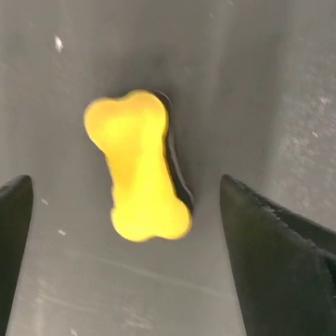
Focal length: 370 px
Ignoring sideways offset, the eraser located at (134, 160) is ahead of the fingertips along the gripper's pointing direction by 0.018 metres.
